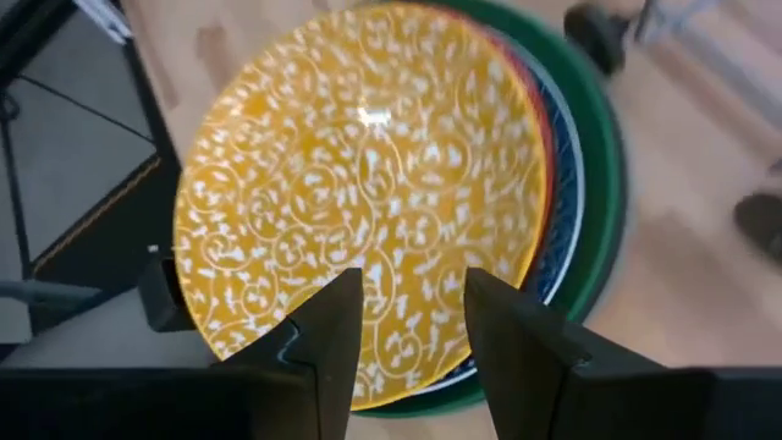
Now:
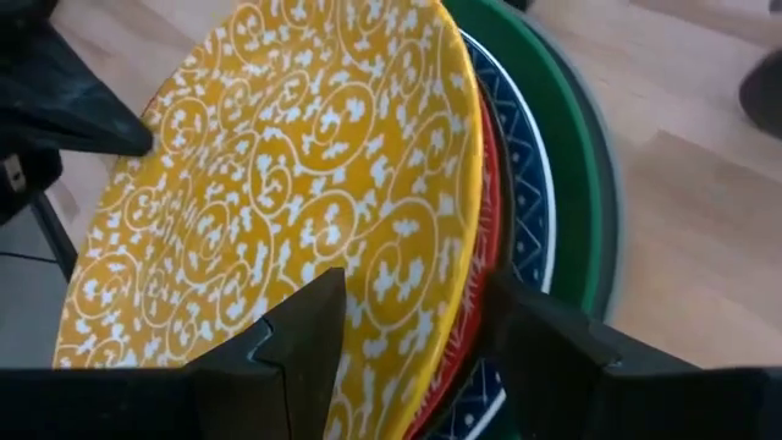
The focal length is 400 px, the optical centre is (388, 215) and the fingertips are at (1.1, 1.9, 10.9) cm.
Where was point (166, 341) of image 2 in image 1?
[272, 253]
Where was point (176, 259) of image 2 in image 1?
[282, 195]
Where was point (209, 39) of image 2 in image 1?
[337, 15]
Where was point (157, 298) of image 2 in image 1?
[261, 217]
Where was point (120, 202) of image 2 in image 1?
[225, 122]
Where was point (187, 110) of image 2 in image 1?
[300, 65]
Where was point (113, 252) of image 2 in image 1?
[217, 163]
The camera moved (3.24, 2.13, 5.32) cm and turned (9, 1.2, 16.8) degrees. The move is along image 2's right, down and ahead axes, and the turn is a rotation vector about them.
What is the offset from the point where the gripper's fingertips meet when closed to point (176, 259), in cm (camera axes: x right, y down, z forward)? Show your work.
Match in image 1: (282, 195)
Lens distortion: small
With the camera's turn undone = (282, 195) rotated by (-9, -1.2, -16.8) degrees = (280, 291)
Disparity in x = 280 − 176 = 104 px
Pixels from centre = 280 − 388 = -108 px
Depth = (focal length × move right − pixels from centre × move ahead) / disparity = (400 × 3.24 − (-108) × 5.32) / 104 = (1296 − (-574.56)) / 104 = 1870.56 / 104 = 18.0 cm
Right of the camera = (x − centre x) × depth / focal length = (176 − 388) × 18.0 / 400 = -9.5 cm
Down from the camera = (y − centre y) × depth / focal length = (259 − 215) × 18.0 / 400 = 2.0 cm
Offset = (right, down, depth) − fingertips = (-9.5, 2.0, 18.0) − (1.1, 1.9, 10.9) = (-10.6, 0.1, 7.1) cm
Between the fingers? no
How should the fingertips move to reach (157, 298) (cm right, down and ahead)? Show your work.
Match in image 1: (261, 217)
Lens distortion: small
With the camera's turn undone = (261, 217) rotated by (-9, -1.2, -16.8) degrees = (265, 319)
Disparity in x = 265 − 157 = 108 px
Pixels from centre = 265 − 388 = -123 px
Depth = (focal length × move right − pixels from centre × move ahead) / disparity = (400 × 3.24 − (-123) × 5.32) / 108 = (1296 − (-654.36)) / 108 = 1950.36 / 108 = 18.1 cm
Right of the camera ≈ -10.6 cm
Down from the camera ≈ 3.8 cm
Offset = (right, down, depth) − fingertips = (-10.6, 3.8, 18.1) − (1.1, 1.9, 10.9) = (-11.7, 1.9, 7.2) cm
Between the fingers? no
